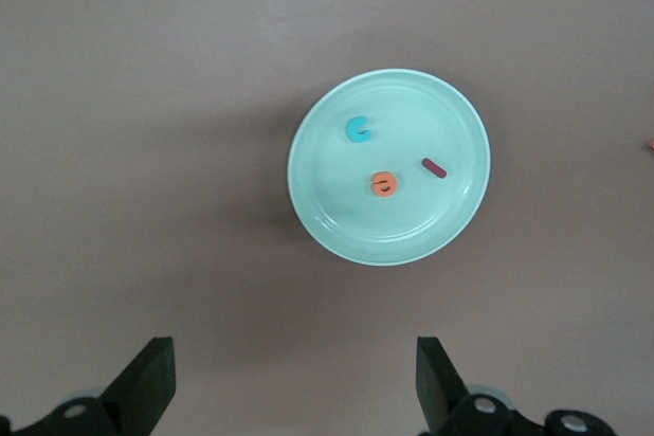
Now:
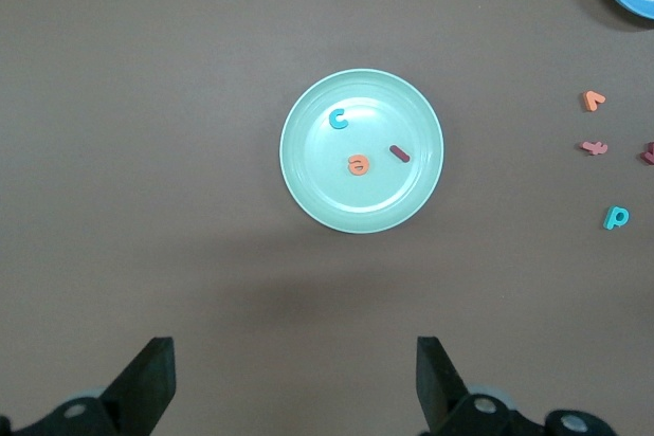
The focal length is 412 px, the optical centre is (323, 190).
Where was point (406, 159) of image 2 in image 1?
[443, 174]
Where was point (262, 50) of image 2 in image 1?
[257, 43]
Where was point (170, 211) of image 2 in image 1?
[159, 247]
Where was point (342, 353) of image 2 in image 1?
[365, 380]
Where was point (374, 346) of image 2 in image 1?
[399, 371]
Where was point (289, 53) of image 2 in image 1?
[293, 45]
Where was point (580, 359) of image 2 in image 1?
[617, 367]
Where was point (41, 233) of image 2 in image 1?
[5, 281]
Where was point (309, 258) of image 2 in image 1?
[327, 289]
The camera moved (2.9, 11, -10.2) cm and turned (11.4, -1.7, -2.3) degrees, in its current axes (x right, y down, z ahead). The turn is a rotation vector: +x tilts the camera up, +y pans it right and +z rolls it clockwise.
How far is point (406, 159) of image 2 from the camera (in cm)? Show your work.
In image 1: (443, 174)
Lens distortion: small
With the camera's turn undone = (443, 174) rotated by (-11.4, 1.7, 2.3) degrees = (457, 262)
Disparity in y = 262 − 159 = 103 px
Pixels from centre = 262 − 190 = 72 px
Depth = (focal length × move down − pixels from centre × move ahead) / disparity = (412 × 11 − 72 × (-10.2)) / 103 = (4532 − (-734.4)) / 103 = 5266.4 / 103 = 51.1 cm
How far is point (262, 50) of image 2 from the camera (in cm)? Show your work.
In image 1: (257, 43)
Lens distortion: small
With the camera's turn undone = (257, 43) rotated by (-11.4, 1.7, 2.3) degrees = (276, 129)
Disparity in y = 129 − 50 = 79 px
Pixels from centre = 129 − 190 = -61 px
Depth = (focal length × move down − pixels from centre × move ahead) / disparity = (412 × 11 − (-61) × (-10.2)) / 79 = (4532 − 622.2) / 79 = 3909.8 / 79 = 49.5 cm
